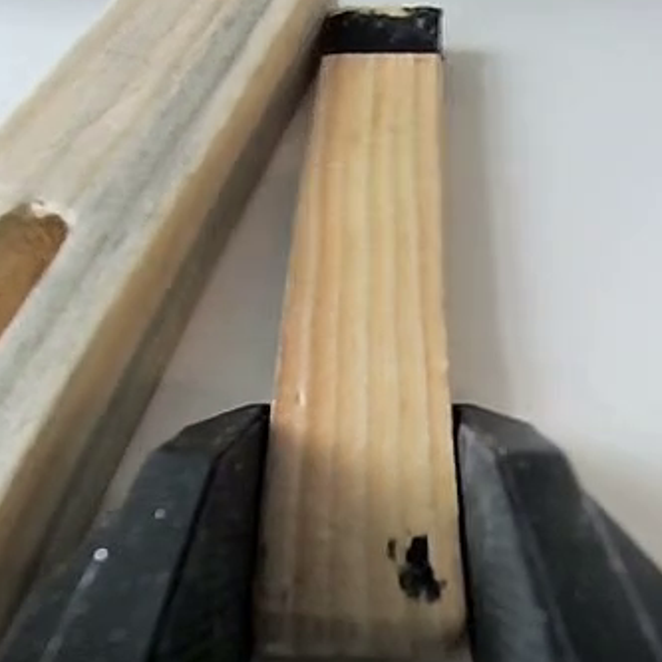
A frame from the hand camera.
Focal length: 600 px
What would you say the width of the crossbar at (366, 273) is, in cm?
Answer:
Close to 2.7 cm.
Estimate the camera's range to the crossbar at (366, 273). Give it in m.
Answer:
Looks like 0.105 m.
